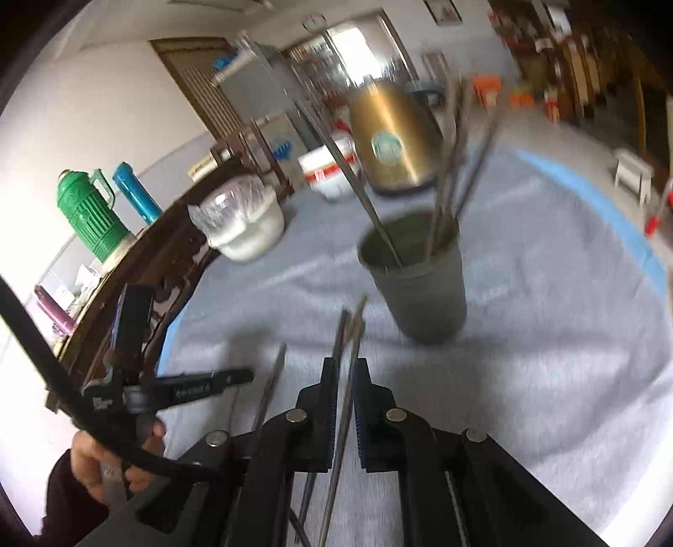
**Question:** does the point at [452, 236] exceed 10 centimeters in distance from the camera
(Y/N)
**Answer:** Y

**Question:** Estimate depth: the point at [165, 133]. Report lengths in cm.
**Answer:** The depth is 143.3 centimeters.

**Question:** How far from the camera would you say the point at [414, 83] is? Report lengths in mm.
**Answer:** 300 millimeters or so.

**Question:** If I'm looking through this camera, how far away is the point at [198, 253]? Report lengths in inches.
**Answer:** Roughly 25.5 inches from the viewpoint.

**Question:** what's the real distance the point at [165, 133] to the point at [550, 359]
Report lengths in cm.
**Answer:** Best guess: 247.9 centimeters.

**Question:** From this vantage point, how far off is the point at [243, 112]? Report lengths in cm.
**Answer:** About 219.7 centimeters from the camera.

